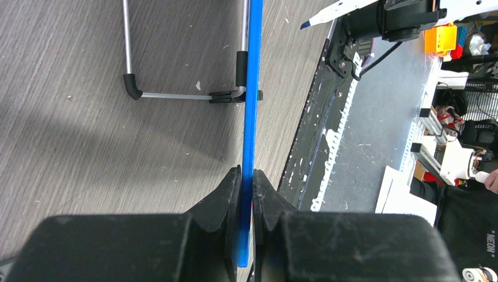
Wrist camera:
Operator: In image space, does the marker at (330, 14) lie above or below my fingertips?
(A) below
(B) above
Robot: (B) above
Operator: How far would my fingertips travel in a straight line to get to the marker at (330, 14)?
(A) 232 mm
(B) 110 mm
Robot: (B) 110 mm
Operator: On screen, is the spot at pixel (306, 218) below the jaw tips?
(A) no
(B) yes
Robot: (B) yes
